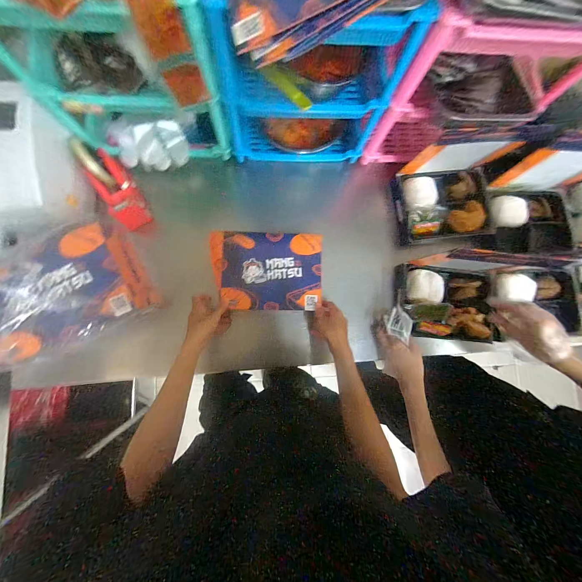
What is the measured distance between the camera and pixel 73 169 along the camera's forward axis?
1.596 feet

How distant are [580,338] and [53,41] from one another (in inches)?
48.48

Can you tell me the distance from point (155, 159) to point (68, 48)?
190mm

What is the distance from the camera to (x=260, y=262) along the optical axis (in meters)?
0.549

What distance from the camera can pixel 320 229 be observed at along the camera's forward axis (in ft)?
2.736

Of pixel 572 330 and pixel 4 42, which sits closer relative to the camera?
pixel 4 42

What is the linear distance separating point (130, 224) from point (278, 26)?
44.7 cm

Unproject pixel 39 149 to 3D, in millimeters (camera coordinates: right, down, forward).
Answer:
(-424, -239, 428)

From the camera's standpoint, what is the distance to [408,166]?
594 mm

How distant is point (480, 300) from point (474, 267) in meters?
0.078

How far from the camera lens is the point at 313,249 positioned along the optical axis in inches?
22.12

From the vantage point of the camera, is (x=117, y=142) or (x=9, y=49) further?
(x=117, y=142)

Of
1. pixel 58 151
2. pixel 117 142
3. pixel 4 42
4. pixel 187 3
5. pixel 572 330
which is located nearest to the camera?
pixel 187 3

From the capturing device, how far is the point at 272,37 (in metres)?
0.291

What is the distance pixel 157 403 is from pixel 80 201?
425 mm

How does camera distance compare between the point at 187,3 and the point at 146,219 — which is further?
the point at 146,219

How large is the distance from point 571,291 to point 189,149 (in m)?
0.974

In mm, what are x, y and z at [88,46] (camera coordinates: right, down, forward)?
(-340, -411, 427)

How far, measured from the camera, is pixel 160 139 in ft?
1.781

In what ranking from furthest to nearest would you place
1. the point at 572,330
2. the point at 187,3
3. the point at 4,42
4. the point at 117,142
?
the point at 572,330, the point at 117,142, the point at 4,42, the point at 187,3

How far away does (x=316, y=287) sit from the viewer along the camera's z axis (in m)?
0.559

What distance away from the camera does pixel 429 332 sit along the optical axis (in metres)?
0.580

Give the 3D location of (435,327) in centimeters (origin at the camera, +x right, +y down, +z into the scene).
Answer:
(33.0, 8.4, 58.0)
